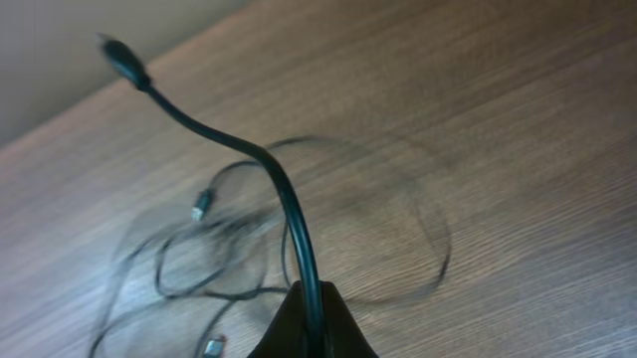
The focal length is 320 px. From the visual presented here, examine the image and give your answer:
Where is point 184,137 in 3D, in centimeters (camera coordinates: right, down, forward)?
(-14.9, -4.7, 36.8)

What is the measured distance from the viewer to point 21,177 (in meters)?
0.403

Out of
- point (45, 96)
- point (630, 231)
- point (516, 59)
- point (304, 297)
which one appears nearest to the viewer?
point (304, 297)

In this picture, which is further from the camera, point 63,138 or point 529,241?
point 63,138

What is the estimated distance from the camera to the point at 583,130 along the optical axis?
28.8 centimetres

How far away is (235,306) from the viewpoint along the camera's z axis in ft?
1.040

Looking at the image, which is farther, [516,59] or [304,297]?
[516,59]

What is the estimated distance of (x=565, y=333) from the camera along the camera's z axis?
26.0 cm

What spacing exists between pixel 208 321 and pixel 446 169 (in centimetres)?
27.6

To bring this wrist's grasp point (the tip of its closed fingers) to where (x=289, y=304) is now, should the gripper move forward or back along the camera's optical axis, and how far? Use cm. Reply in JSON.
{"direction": "back", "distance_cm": 1.9}

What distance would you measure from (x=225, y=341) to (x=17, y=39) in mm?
372

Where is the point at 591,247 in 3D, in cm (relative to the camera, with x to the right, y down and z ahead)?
(23.3, 5.8, 26.9)

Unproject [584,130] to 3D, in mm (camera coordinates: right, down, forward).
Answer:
(243, -43, 288)

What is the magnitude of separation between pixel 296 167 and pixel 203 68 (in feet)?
0.565

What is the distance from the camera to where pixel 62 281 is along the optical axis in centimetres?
36.1

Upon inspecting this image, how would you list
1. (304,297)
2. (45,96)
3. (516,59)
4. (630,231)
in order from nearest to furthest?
1. (304,297)
2. (630,231)
3. (516,59)
4. (45,96)

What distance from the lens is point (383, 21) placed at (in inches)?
13.74

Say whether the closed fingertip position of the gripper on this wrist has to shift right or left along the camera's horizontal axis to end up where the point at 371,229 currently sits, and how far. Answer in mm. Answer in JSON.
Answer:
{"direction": "right", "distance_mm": 54}

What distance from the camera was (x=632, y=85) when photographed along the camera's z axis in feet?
0.946

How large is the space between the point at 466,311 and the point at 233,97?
0.317 metres

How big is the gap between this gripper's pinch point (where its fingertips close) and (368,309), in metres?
0.221

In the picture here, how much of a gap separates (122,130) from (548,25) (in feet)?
1.563

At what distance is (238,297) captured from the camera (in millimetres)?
318

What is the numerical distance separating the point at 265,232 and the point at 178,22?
0.275 m

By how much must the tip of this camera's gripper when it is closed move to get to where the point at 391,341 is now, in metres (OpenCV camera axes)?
(0.068, 0.109, 0.189)

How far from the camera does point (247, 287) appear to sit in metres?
0.318

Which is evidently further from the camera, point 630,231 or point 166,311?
point 166,311
